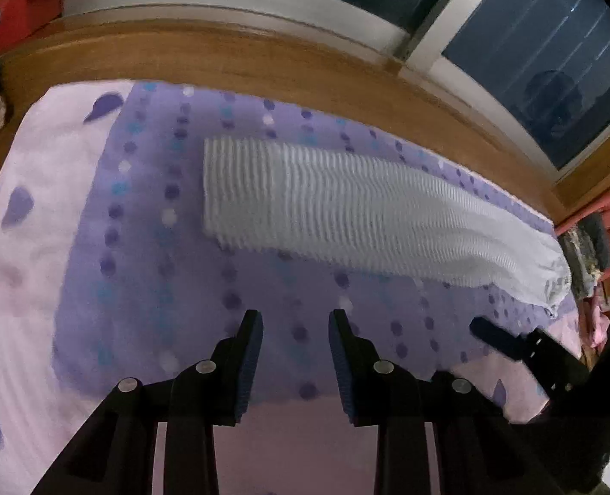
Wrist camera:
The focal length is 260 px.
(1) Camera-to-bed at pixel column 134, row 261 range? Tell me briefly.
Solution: 150 mm or so.
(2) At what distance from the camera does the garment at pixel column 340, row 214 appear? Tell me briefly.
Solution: Roughly 231 mm from the viewpoint.
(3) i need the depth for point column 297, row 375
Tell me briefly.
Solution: Somewhere near 163 mm.
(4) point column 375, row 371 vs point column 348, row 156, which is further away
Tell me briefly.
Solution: Farther: point column 348, row 156
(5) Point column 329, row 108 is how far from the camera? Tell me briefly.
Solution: 278 mm, roughly.
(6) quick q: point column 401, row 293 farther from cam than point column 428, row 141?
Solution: No.
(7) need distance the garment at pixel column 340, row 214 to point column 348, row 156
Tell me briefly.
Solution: Just about 78 mm.
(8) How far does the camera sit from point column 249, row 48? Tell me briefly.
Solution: 200 mm.
